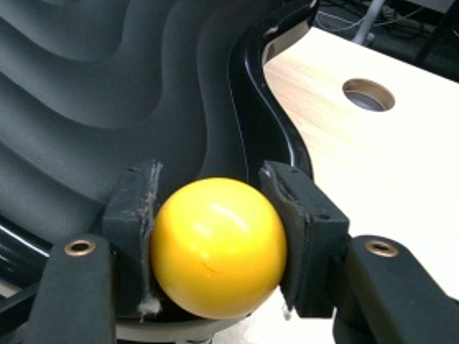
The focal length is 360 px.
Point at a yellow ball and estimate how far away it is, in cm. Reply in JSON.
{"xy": [219, 236], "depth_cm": 8.0}
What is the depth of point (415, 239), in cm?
24.7
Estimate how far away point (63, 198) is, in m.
0.110
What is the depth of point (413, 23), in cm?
163.4
